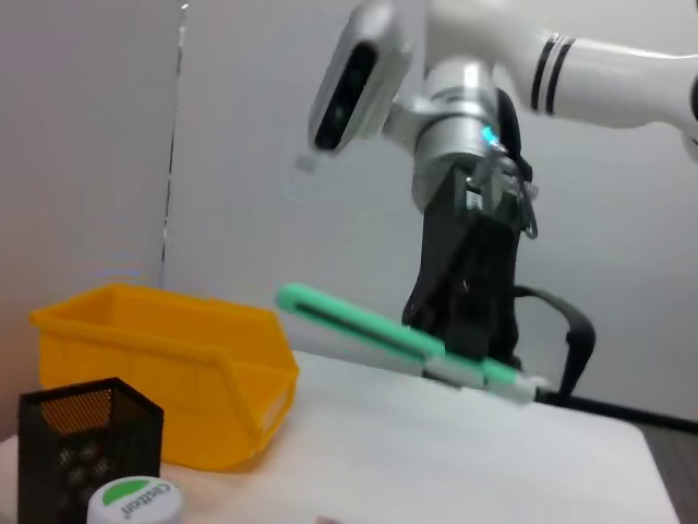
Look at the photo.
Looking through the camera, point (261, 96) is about 35.8 in away.
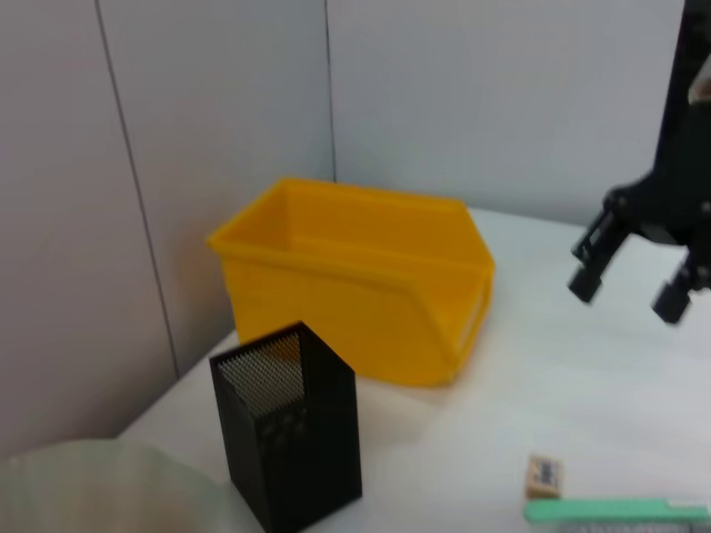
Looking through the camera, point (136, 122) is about 21.1 in away.
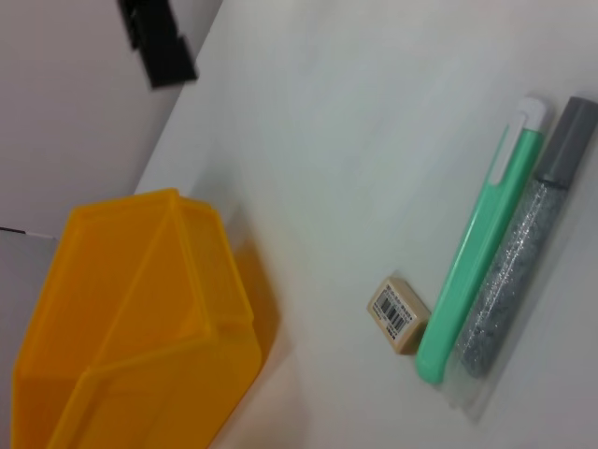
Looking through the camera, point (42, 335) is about 17.7 in away.
